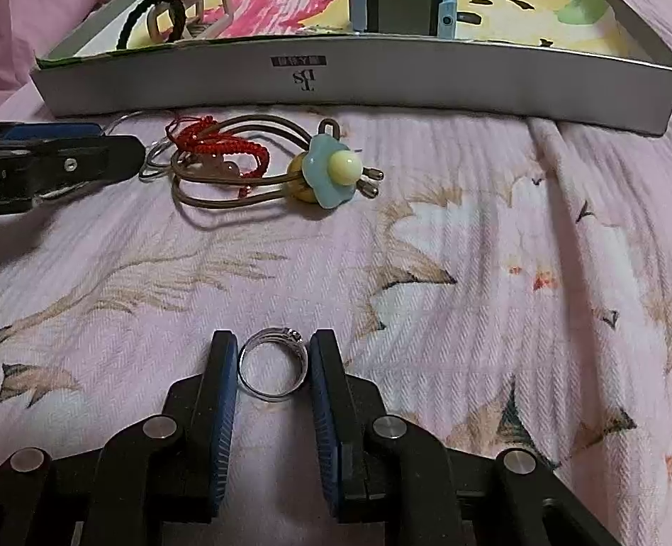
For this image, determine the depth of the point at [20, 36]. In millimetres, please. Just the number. 490
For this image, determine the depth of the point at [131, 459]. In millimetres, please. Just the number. 63
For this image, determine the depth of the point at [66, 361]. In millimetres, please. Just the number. 100
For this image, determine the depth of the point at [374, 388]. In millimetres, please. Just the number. 94
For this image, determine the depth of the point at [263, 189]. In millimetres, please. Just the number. 148
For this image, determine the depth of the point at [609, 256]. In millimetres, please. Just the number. 112
